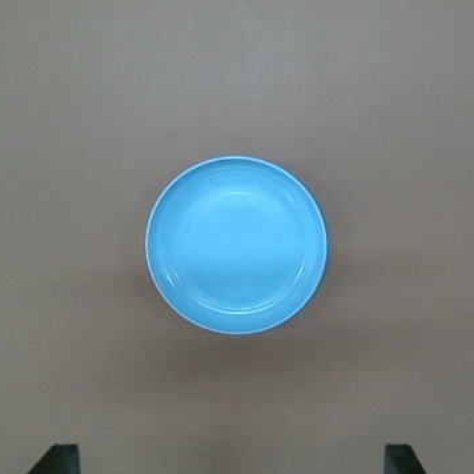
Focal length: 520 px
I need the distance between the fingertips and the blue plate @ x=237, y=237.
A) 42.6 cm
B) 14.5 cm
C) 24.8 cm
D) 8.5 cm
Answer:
A) 42.6 cm
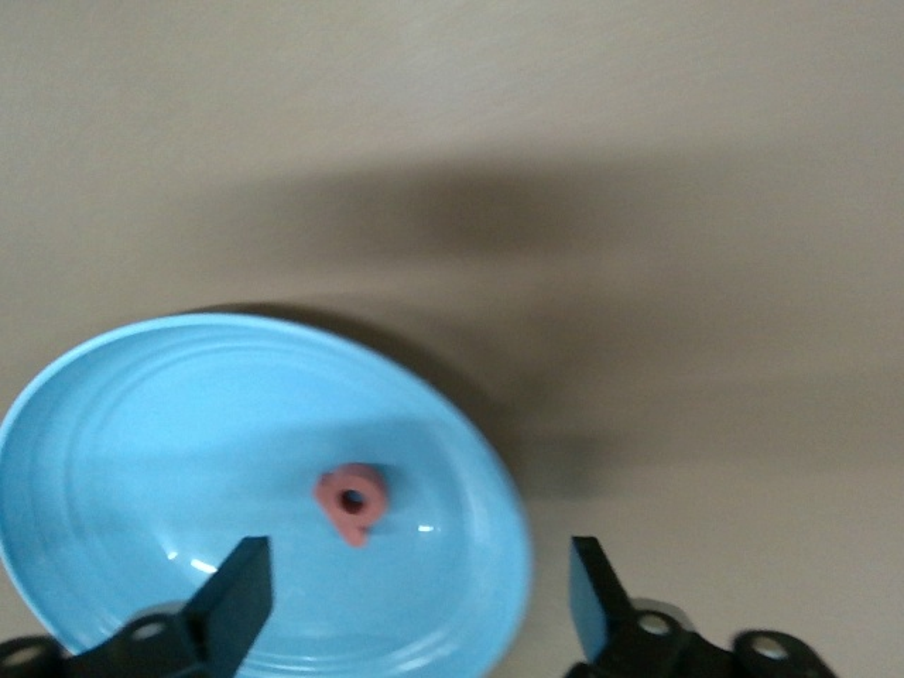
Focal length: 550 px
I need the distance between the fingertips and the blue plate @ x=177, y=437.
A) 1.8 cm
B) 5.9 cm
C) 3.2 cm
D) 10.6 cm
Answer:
D) 10.6 cm
